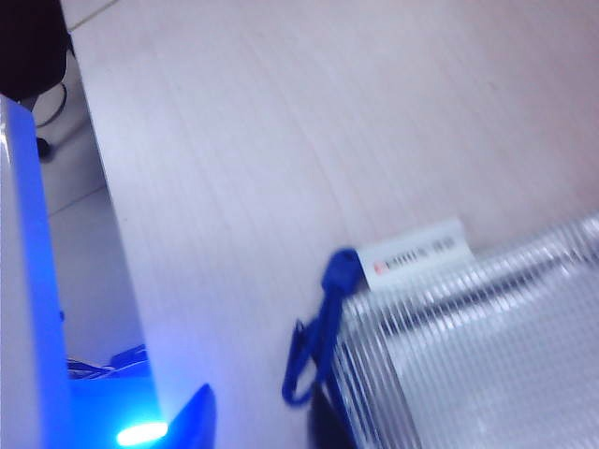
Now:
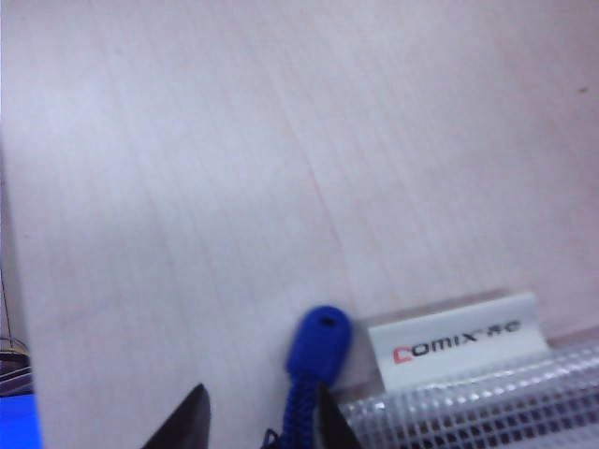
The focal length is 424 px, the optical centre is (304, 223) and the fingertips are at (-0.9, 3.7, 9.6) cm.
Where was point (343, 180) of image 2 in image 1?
[339, 161]
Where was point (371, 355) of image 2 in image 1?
[362, 271]
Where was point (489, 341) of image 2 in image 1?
[435, 253]
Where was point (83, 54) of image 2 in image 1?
[152, 90]
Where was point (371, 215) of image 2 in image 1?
[358, 183]
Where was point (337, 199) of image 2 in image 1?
[335, 175]
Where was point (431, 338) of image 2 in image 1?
[397, 253]
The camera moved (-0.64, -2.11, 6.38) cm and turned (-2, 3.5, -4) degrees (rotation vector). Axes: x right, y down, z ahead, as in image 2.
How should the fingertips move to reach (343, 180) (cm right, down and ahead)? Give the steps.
In image 1: (339, 161)
Lens distortion: small
With the camera's turn undone = (339, 161) rotated by (2, -3.5, 4) degrees = (318, 148)
Shift in y = 148 − 180 = -32 px
Pixels from centre = 148 − 223 = -75 px
Depth = (focal length × move down − pixels from centre × move ahead) / shift = (424 × (-2.11) − (-75) × 6.38) / (-32) = (-894.64 − (-478.5)) / (-32) = -416.14 / (-32) = 13.0 cm
Right of the camera = (x − centre x) × depth / focal length = (343 − 304) × 13.0 / 424 = 1.2 cm
Down from the camera = (y − centre y) × depth / focal length = (180 − 223) × 13.0 / 424 = -1.3 cm
From the fingertips = (right, down, depth) − fingertips = (1.2, -1.3, 13.0) − (-0.9, 3.7, 9.6) = (2.1, -5.0, 3.4) cm
Between the fingers? no
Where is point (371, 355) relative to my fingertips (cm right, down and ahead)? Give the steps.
In image 1: (362, 271)
Lens distortion: small
With the camera's turn undone = (362, 271) rotated by (2, -3.5, 4) degrees = (333, 259)
Shift in y = 259 − 355 = -96 px
Pixels from centre = 259 − 223 = 36 px
Depth = (focal length × move down − pixels from centre × move ahead) / shift = (424 × (-2.11) − 36 × 6.38) / (-96) = (-894.64 − 229.68) / (-96) = -1124.32 / (-96) = 11.7 cm
Right of the camera = (x − centre x) × depth / focal length = (371 − 304) × 11.7 / 424 = 1.8 cm
Down from the camera = (y − centre y) × depth / focal length = (355 − 223) × 11.7 / 424 = 3.6 cm
From the fingertips = (right, down, depth) − fingertips = (1.8, 3.6, 11.7) − (-0.9, 3.7, 9.6) = (2.7, -0.1, 2.1) cm
Between the fingers? no
